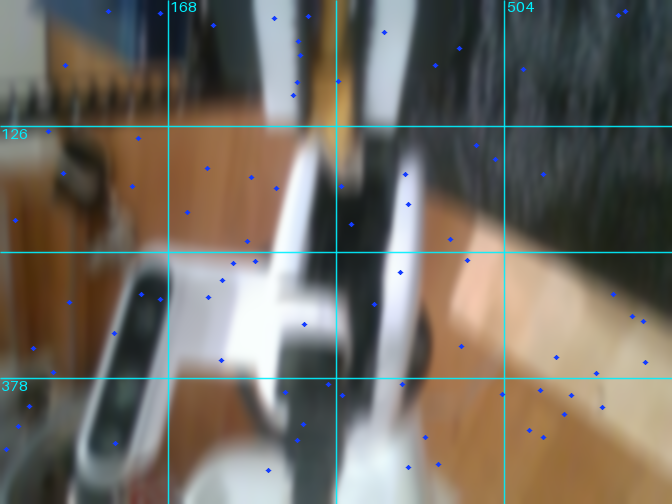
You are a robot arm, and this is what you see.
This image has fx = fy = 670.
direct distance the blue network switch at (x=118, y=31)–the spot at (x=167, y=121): 2.08 m.
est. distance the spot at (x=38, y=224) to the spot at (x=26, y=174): 0.25 m.
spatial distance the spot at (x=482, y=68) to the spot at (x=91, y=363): 3.35 m.
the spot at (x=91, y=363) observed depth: 3.26 m.
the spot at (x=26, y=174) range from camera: 3.11 m.
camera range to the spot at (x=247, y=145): 2.17 m.
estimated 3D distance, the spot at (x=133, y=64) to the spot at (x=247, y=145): 1.69 m.
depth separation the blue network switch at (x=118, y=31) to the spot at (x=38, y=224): 2.57 m.
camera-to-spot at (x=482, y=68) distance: 0.21 m.
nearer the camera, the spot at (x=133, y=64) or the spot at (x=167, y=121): The spot at (x=133, y=64).
